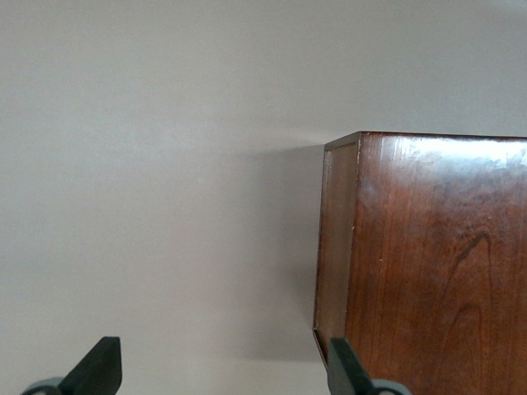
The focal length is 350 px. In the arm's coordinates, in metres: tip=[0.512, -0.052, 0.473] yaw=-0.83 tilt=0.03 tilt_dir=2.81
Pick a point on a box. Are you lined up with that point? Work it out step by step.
Box: at (435, 273)
Where the gripper would land: (248, 230)
Offset right in the picture ≈ 0.231 m
Offset up in the picture ≈ -0.031 m
Picture right, in the arm's axes = (cos(yaw), sin(yaw)) = (cos(-0.83), sin(-0.83)) = (0.675, -0.738)
Picture up, in the arm's axes = (-sin(yaw), cos(yaw)) = (0.738, 0.675)
Move = offset right × picture right + offset up × picture up = 0.231 × (0.675, -0.738) + (-0.031) × (0.738, 0.675) = (0.133, -0.191) m
Goal = tip + move = (0.512, -0.052) + (0.133, -0.191) = (0.645, -0.243) m
Length of the move = √(0.133² + (-0.191)²) = 0.233 m
Lined up (within 0.02 m)? 0.233 ≥ 0.02, so no
